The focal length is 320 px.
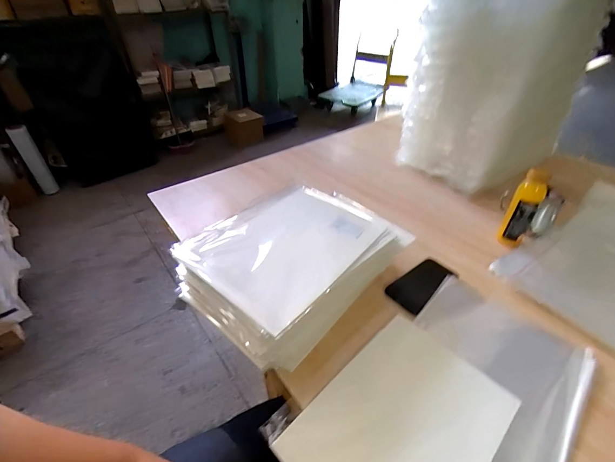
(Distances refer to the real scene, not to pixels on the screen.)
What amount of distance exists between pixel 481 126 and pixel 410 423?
0.712 meters

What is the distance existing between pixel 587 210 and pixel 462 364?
0.540m

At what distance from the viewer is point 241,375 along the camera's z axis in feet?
4.137

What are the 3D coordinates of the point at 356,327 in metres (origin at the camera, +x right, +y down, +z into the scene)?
(0.095, 0.186, 0.618)

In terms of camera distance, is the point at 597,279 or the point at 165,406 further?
the point at 165,406

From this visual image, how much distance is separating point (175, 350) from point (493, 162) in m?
1.373

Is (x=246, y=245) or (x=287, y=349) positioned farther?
(x=246, y=245)

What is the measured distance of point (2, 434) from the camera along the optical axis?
23.4cm

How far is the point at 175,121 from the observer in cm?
250.0

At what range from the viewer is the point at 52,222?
6.497ft

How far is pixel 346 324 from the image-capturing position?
2.032 ft

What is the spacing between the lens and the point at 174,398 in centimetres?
123.8

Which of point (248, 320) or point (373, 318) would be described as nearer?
point (248, 320)

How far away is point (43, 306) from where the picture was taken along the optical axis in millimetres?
1495

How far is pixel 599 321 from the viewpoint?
571mm

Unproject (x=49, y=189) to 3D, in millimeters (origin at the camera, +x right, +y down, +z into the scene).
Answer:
(-1626, -265, 2028)

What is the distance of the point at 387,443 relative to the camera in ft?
1.389

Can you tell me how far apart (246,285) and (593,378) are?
1.748 ft

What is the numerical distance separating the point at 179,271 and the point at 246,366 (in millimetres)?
876

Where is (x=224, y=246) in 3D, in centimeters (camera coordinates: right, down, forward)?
(-13.7, 2.6, 53.1)

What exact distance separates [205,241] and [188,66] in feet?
6.880

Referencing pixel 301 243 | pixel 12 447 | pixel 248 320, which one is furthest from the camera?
pixel 301 243

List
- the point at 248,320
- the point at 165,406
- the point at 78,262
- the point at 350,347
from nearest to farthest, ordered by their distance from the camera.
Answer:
1. the point at 248,320
2. the point at 350,347
3. the point at 165,406
4. the point at 78,262
